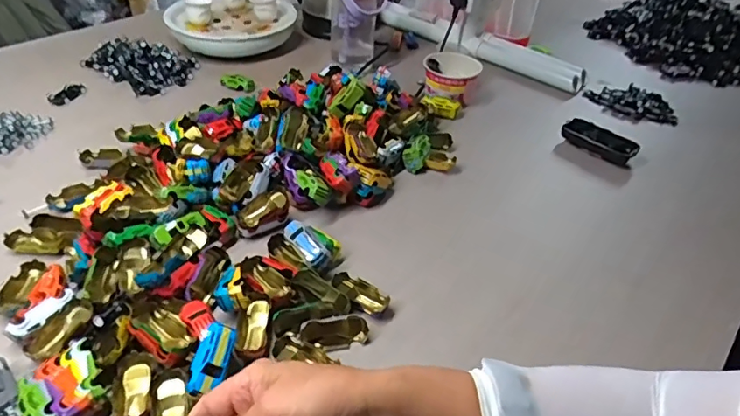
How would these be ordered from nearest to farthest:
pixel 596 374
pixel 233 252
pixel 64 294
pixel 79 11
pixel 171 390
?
1. pixel 596 374
2. pixel 171 390
3. pixel 64 294
4. pixel 233 252
5. pixel 79 11

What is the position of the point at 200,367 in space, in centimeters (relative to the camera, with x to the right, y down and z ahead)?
(-14.5, 13.7, 43.6)

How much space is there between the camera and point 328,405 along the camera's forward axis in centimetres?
32.6

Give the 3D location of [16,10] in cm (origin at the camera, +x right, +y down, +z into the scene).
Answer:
(-119.0, -66.3, 170.8)

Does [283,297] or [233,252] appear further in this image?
[233,252]

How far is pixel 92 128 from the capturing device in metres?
0.770

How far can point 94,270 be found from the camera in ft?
1.746

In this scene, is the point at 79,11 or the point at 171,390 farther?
the point at 79,11

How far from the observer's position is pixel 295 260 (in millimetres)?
574

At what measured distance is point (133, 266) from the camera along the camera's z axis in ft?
1.800

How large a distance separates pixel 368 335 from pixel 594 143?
459 mm

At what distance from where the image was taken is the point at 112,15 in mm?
2179

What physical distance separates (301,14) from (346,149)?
0.531 metres

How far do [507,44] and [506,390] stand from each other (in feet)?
2.487

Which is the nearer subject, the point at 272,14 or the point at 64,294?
the point at 64,294

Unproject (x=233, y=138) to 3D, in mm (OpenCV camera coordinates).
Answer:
(-191, -98, 714)

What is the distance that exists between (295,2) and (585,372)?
1.001 m

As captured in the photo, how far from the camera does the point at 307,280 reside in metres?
0.536

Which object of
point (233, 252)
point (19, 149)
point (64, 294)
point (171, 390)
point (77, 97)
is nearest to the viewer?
point (171, 390)

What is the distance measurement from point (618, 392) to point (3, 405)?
1.600 ft

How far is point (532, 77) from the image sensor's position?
911mm

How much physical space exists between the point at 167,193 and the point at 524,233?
46.2 centimetres

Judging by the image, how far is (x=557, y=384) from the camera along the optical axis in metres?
0.372
